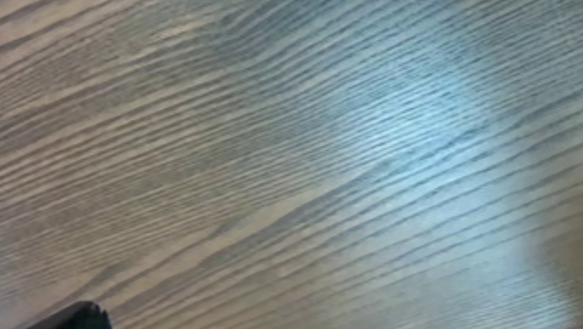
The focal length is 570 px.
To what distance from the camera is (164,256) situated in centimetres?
30.8

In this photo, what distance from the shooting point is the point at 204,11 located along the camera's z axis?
216mm

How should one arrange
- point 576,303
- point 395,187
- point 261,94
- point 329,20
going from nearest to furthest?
point 329,20, point 261,94, point 395,187, point 576,303

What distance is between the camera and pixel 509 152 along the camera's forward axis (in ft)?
0.79

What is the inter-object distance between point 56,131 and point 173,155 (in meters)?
0.05

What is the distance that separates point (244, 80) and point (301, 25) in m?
0.04

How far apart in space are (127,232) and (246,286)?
0.07 m

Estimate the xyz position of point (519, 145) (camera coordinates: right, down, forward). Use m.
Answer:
(0.101, -0.008, 0.239)

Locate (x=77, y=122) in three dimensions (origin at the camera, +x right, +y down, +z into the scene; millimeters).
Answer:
(-91, -19, 258)

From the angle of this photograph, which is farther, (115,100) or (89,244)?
(89,244)

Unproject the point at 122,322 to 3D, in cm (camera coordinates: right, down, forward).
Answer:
(-9.5, 9.0, 34.8)

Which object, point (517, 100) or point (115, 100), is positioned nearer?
point (517, 100)

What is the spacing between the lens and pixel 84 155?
269 mm

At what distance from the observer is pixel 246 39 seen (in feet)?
0.73

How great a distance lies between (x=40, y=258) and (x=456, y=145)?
0.728 ft

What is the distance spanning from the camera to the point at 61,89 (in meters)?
0.25

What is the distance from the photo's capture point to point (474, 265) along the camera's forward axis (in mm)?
291

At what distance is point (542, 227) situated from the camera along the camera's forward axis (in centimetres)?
26.9

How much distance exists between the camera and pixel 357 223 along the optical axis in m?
0.28

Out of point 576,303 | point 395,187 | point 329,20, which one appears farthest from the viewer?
point 576,303

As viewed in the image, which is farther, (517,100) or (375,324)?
(375,324)

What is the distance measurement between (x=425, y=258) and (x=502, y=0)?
14.4cm

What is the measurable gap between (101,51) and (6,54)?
0.04 m
